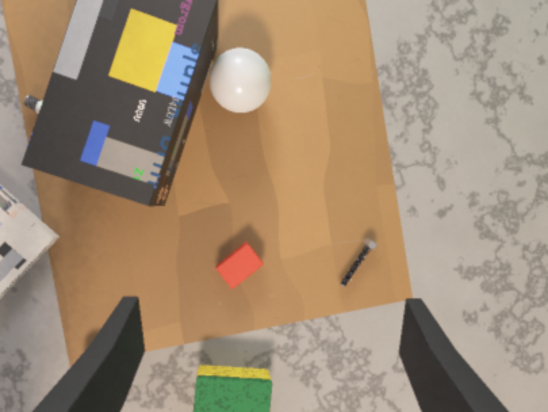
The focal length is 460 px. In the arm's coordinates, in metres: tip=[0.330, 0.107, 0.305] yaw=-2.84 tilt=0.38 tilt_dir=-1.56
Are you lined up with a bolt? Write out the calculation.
Bolt: pixel (359, 260)
Going straight down, the gripper lands at: (238, 246)
Error right in the image ≈ 0.119 m
Error up in the image ≈ -0.014 m
Image right, in the arm's axes = (cos(yaw), sin(yaw)) = (cos(-2.84), sin(-2.84)) = (-0.955, -0.297)
Image up, in the arm's axes = (-sin(yaw), cos(yaw)) = (0.297, -0.955)
Move = error right * image right + error up * image up = 0.119 * (-0.955, -0.297) + (-0.014) * (0.297, -0.955) = (-0.118, -0.022) m
Target = tip + move = (0.330, 0.107) + (-0.118, -0.022) = (0.212, 0.085) m
Distance to move = sqrt((-0.118)^2 + (-0.022)^2) = 0.120 m
Lined up (within 0.02 m)? 0.120 >= 0.02, so no
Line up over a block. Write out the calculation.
Block: pixel (238, 264)
Going straight down, the gripper lands at: (238, 246)
Error right in the image ≈ -0.001 m
Error up in the image ≈ -0.016 m
Image right, in the arm's axes = (cos(yaw), sin(yaw)) = (cos(-2.84), sin(-2.84)) = (-0.955, -0.297)
Image up, in the arm's axes = (-sin(yaw), cos(yaw)) = (0.297, -0.955)
Move = error right * image right + error up * image up = -0.001 * (-0.955, -0.297) + (-0.016) * (0.297, -0.955) = (-0.004, 0.016) m
Target = tip + move = (0.330, 0.107) + (-0.004, 0.016) = (0.326, 0.123) m
Distance to move = sqrt((-0.004)^2 + 0.016^2) = 0.016 m
Lined up already (within 0.02 m)? 0.016 < 0.02, so yes
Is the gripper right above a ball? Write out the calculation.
Ball: pixel (240, 80)
Going straight down, the gripper lands at: (238, 246)
Error right in the image ≈ -0.001 m
Error up in the image ≈ 0.148 m
Image right, in the arm's axes = (cos(yaw), sin(yaw)) = (cos(-2.84), sin(-2.84)) = (-0.955, -0.297)
Image up, in the arm's axes = (-sin(yaw), cos(yaw)) = (0.297, -0.955)
Move = error right * image right + error up * image up = -0.001 * (-0.955, -0.297) + 0.148 * (0.297, -0.955) = (0.045, -0.141) m
Target = tip + move = (0.330, 0.107) + (0.045, -0.141) = (0.375, -0.034) m
Distance to move = sqrt(0.045^2 + (-0.141)^2) = 0.148 m
Lined up (within 0.02 m)? 0.148 >= 0.02, so no
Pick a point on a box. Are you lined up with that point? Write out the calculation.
Box: pixel (126, 83)
Going straight down, the gripper lands at: (238, 246)
Error right in the image ≈ -0.088 m
Error up in the image ≈ 0.132 m
Image right, in the arm's axes = (cos(yaw), sin(yaw)) = (cos(-2.84), sin(-2.84)) = (-0.955, -0.297)
Image up, in the arm's axes = (-sin(yaw), cos(yaw)) = (0.297, -0.955)
Move = error right * image right + error up * image up = -0.088 * (-0.955, -0.297) + 0.132 * (0.297, -0.955) = (0.123, -0.100) m
Target = tip + move = (0.330, 0.107) + (0.123, -0.100) = (0.453, 0.007) m
Distance to move = sqrt(0.123^2 + (-0.100)^2) = 0.159 m
Lined up (within 0.02 m)? 0.159 >= 0.02, so no
